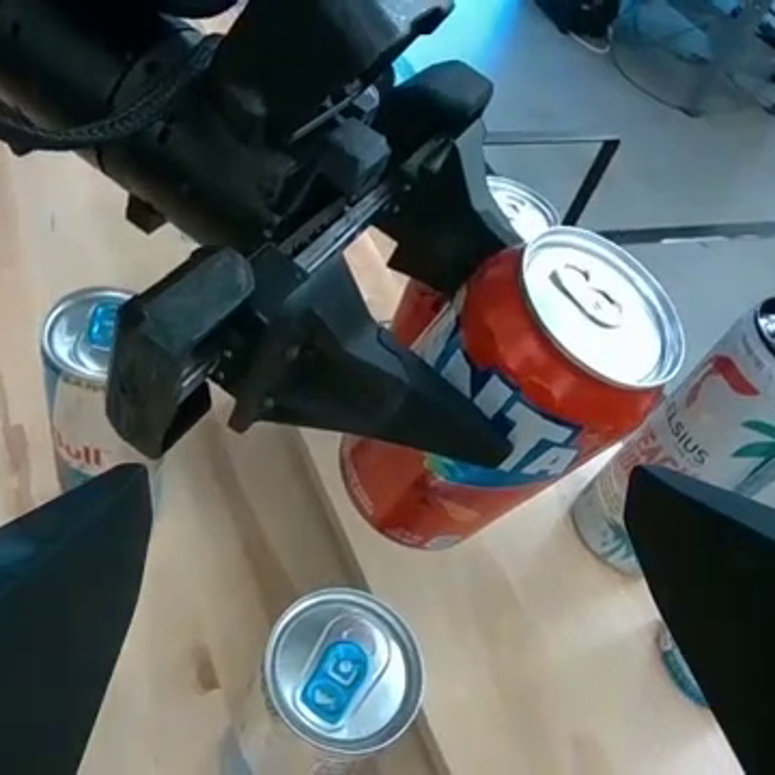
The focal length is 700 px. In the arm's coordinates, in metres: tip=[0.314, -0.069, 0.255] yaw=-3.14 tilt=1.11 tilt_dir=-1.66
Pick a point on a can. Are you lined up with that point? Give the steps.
Can: pixel (517, 399)
Going straight down, the gripper lands at: (288, 742)
Error right in the picture ≈ 0.044 m
Error up in the picture ≈ 0.063 m
Picture right, in the arm's axes = (cos(yaw), sin(yaw)) = (cos(-3.14), sin(-3.14)) = (-1.000, -0.002)
Picture up, in the arm's axes = (-sin(yaw), cos(yaw)) = (0.002, -1.000)
Move = error right × picture right + error up × picture up = 0.044 × (-1.000, -0.002) + 0.063 × (0.002, -1.000) = (-0.044, -0.063) m
Target = tip + move = (0.314, -0.069) + (-0.044, -0.063) = (0.270, -0.132) m
Distance to move = √((-0.044)² + (-0.063)²) = 0.077 m
Lined up (within 0.02 m)? 0.077 ≥ 0.02, so no
